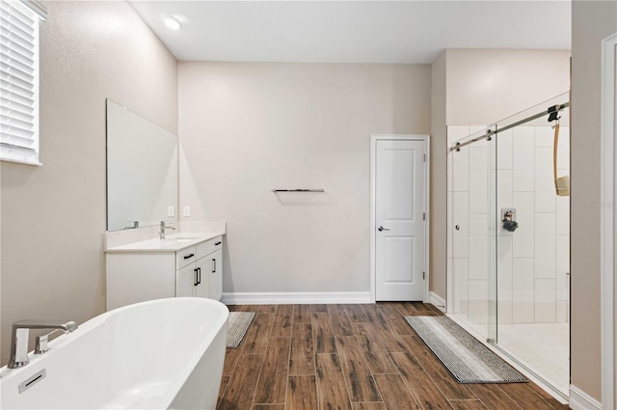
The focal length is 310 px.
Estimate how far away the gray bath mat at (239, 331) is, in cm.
303.1
